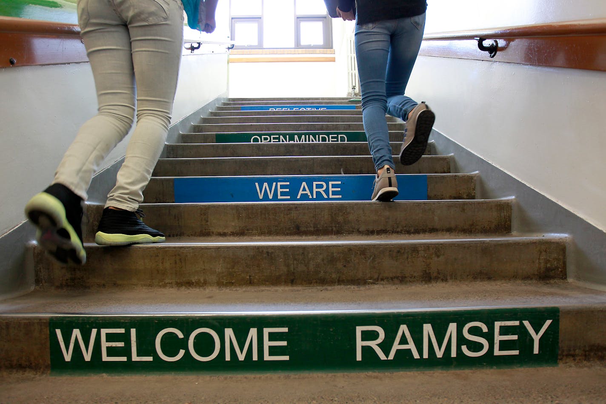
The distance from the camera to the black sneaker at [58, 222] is 1.44 meters.
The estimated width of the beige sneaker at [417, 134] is 0.09 meters.
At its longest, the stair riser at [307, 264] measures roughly 1.62 meters.
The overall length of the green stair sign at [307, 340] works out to 1.30 meters.
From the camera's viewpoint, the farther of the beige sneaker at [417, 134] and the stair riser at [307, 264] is the beige sneaker.
